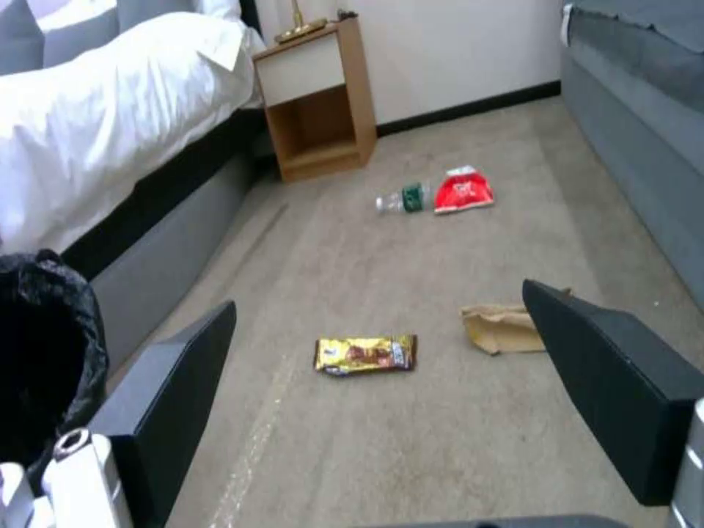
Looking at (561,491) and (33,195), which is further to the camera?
(33,195)

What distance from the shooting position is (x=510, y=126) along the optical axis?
1424mm

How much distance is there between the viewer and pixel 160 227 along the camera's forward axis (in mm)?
1079

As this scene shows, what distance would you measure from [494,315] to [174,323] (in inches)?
33.86

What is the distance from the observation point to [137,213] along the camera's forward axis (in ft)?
3.346

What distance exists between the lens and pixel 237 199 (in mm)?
1601

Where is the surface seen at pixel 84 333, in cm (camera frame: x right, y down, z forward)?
(-34.0, 7.0, 45.9)

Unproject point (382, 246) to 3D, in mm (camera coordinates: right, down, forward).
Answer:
(89, -31, 1027)

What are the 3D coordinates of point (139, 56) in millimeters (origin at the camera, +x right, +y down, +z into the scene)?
(-616, -446, 1046)

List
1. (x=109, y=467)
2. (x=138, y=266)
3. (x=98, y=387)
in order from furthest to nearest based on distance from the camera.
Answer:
(x=138, y=266)
(x=98, y=387)
(x=109, y=467)

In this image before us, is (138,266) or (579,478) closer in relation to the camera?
(579,478)

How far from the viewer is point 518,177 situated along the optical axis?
1099mm

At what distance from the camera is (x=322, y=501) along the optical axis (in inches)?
20.78

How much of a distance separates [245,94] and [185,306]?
2.295 ft

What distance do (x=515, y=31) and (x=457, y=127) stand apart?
0.361m

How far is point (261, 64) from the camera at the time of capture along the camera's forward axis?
148.6 cm

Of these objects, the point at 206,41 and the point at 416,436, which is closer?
the point at 416,436

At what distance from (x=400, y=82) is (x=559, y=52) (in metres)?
0.670

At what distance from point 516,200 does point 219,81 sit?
1.040 m

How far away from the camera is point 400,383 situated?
648 mm

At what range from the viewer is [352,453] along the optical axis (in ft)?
1.879

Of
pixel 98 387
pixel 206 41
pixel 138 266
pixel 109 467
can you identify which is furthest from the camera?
pixel 206 41

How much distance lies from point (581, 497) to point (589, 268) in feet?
1.340
